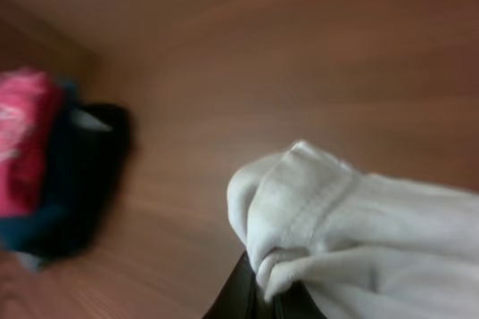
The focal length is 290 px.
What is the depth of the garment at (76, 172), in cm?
43.9
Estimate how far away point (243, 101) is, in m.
0.340
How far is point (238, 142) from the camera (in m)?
0.321
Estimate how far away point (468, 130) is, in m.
0.201
